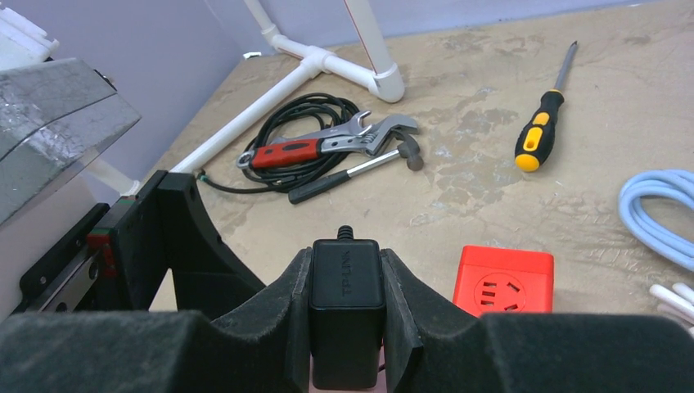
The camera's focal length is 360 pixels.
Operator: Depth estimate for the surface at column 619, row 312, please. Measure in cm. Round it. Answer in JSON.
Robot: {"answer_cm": 24}
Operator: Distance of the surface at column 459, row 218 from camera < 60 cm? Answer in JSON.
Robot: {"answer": true}
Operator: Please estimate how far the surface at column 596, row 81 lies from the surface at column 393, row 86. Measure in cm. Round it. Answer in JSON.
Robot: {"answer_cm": 22}
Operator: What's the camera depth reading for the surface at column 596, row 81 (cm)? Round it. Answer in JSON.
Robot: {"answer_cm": 37}
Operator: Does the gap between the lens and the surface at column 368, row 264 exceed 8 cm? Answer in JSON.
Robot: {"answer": true}
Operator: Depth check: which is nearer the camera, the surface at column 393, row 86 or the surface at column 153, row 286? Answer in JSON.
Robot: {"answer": "surface at column 153, row 286"}
